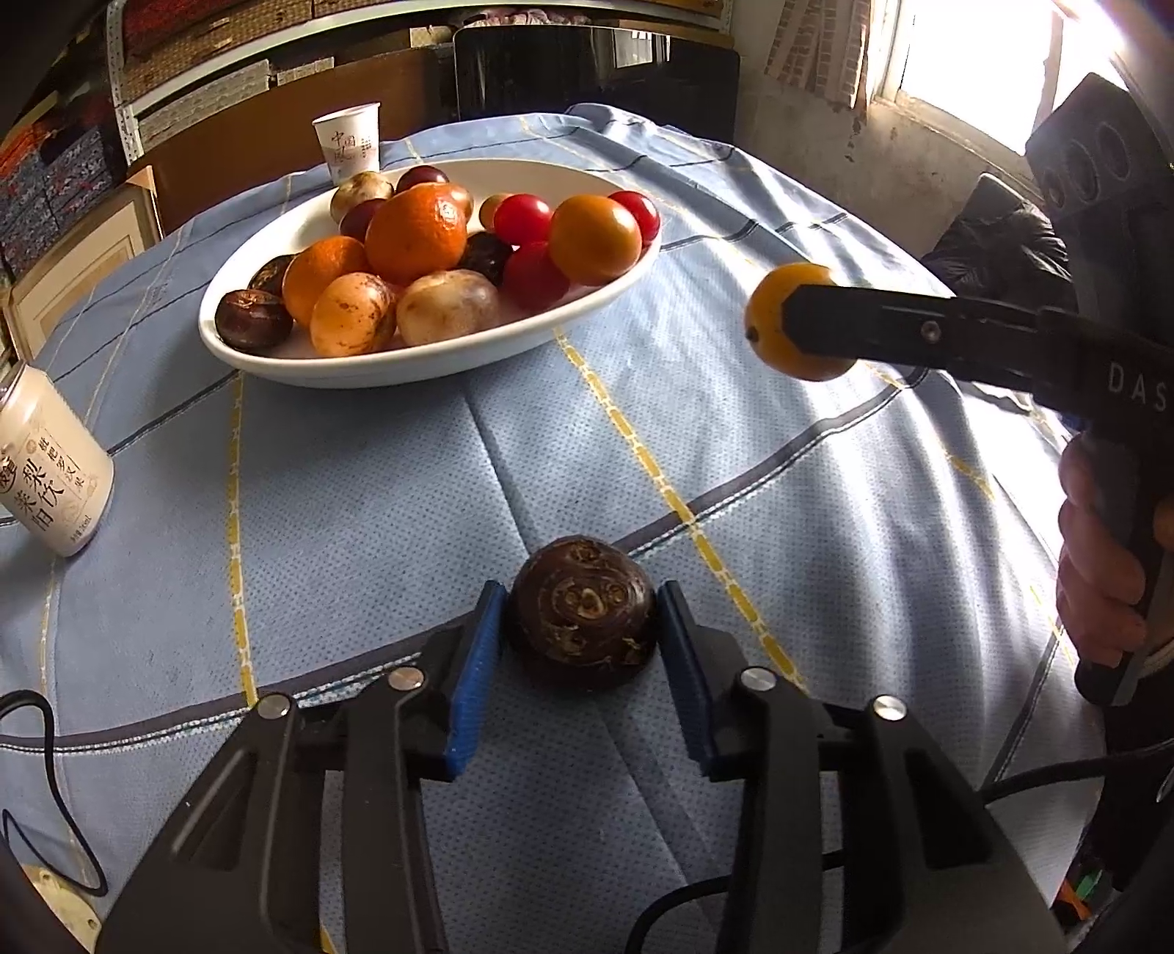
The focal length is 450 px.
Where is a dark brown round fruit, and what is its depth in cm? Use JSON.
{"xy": [580, 601], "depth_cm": 10.8}
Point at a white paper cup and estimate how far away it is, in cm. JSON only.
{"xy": [348, 133], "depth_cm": 29.9}
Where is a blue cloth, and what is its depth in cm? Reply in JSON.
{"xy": [874, 514], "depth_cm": 15.3}
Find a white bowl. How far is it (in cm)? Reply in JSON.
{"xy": [291, 362], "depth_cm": 12.9}
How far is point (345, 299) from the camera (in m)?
0.14
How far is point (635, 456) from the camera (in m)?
0.17
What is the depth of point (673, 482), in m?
0.16
